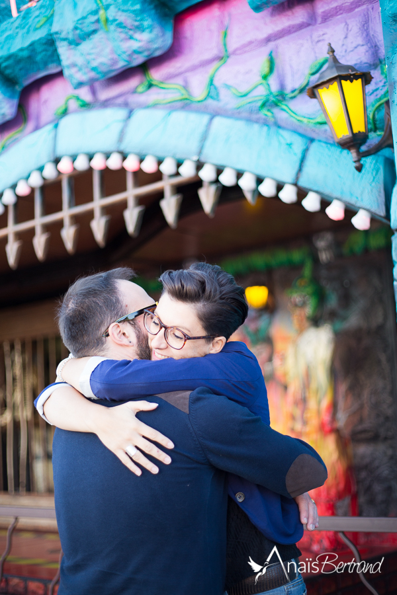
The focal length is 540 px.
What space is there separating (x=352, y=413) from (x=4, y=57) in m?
3.95

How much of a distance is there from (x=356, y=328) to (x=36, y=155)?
3.17 m

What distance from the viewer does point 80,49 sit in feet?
9.96

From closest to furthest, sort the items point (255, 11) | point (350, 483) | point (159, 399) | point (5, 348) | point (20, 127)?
point (159, 399) → point (255, 11) → point (20, 127) → point (350, 483) → point (5, 348)

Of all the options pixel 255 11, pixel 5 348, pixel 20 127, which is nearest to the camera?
pixel 255 11

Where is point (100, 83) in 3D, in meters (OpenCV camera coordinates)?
(-0.57, -1.24, 3.14)

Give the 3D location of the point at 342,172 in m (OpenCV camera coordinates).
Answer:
(0.60, -0.52, 2.27)

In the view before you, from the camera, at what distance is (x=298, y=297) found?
529cm

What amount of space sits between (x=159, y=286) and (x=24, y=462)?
10.6 ft

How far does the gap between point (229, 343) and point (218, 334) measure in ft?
0.15

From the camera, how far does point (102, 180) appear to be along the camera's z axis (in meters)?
3.20

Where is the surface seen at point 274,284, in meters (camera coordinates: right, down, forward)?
(0.77, -0.13, 5.51)

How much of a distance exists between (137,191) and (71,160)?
54 cm

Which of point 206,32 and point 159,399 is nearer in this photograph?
point 159,399

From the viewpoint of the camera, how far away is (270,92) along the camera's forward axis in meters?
2.53

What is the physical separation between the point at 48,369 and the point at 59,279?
139 centimetres

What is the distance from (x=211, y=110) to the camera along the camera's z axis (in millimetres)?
2721

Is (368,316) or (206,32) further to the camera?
(368,316)

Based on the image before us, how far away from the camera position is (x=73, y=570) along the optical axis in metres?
1.16

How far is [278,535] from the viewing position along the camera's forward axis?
1.13 meters

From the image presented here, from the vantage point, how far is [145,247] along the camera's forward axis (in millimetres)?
5605

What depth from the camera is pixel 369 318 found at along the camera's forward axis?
4926 millimetres

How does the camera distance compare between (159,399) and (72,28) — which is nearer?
(159,399)
